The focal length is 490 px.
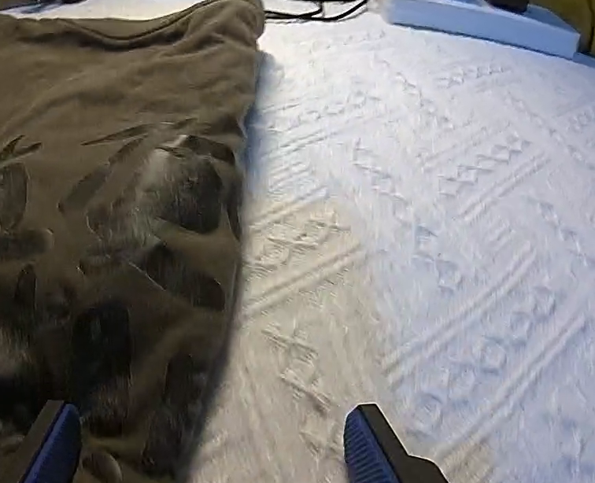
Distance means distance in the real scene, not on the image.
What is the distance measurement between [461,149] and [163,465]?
0.648 ft

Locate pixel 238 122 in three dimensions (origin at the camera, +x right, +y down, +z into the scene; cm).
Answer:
(-2.1, -4.5, 18.1)

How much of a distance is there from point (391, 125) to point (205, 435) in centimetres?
17.8

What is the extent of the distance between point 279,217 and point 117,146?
0.064 m

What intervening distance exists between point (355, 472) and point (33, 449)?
0.074 metres

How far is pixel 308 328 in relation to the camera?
148 millimetres

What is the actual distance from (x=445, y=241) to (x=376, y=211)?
0.029 meters

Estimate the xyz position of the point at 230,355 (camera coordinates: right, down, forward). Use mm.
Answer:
(-19, 33, 138)

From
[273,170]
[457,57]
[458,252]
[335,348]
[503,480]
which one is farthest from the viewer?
[457,57]

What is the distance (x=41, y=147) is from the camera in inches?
6.50

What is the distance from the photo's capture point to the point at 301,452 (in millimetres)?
119

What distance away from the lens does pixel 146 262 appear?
12.8 cm

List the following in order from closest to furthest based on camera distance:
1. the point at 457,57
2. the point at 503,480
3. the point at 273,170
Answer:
the point at 503,480
the point at 273,170
the point at 457,57

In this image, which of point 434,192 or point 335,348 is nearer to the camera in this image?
point 335,348

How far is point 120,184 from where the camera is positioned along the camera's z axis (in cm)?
14.6

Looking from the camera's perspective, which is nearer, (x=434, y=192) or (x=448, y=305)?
(x=448, y=305)

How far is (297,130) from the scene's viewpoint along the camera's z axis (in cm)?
22.8

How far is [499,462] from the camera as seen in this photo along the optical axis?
0.396 ft

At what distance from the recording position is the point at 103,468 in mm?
96

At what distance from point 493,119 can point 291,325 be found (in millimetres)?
186

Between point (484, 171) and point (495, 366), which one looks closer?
point (495, 366)

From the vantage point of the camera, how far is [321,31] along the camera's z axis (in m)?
0.326

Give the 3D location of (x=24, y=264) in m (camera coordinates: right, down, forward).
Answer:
(-0.076, 0.005, 0.121)
